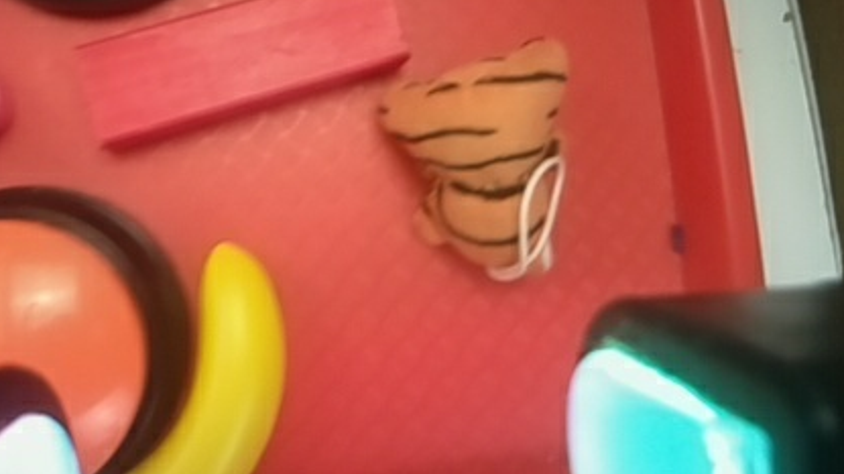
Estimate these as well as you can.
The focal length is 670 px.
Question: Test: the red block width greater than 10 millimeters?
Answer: Yes.

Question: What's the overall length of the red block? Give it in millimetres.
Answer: 90 millimeters.

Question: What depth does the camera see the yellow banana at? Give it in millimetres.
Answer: 173 millimeters.

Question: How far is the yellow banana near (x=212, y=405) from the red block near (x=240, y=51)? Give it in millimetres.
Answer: 96 millimeters.

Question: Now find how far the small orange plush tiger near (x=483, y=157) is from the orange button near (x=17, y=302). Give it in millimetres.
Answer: 119 millimeters.

